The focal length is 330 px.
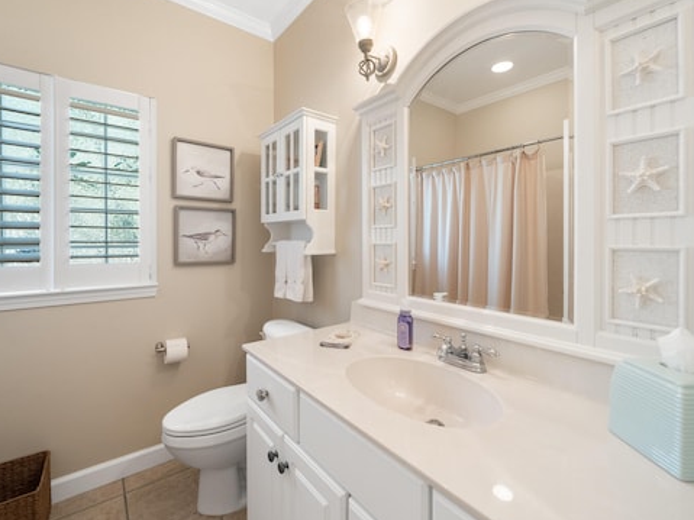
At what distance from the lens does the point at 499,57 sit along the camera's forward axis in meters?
1.01

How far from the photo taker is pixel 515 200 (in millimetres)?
1032

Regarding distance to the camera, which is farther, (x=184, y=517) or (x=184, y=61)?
(x=184, y=61)

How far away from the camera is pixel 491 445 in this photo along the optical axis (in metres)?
0.66

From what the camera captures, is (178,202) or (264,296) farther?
(264,296)

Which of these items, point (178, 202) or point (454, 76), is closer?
point (454, 76)

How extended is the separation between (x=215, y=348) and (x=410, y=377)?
1416mm

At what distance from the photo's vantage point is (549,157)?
930 mm

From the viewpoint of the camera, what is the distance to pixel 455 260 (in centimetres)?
120

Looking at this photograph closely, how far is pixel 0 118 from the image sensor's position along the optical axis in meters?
1.47

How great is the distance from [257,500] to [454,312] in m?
0.98

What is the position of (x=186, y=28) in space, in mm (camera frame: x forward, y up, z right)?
(1888, 1386, -952)

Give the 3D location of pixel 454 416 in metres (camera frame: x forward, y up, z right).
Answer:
(1.02, -0.48, 0.33)

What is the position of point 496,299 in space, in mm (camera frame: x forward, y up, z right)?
(1079, -125, 497)

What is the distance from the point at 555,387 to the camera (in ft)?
2.98

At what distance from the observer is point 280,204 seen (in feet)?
5.91

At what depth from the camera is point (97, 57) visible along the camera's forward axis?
65.6 inches

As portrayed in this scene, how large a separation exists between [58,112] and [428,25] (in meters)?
1.77

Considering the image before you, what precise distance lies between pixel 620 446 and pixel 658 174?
59cm

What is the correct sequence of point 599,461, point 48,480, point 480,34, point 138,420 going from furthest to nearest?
point 138,420 → point 48,480 → point 480,34 → point 599,461

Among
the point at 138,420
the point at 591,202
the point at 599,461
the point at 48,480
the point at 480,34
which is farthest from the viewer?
the point at 138,420

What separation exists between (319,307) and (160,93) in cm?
153

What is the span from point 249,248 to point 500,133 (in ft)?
5.50
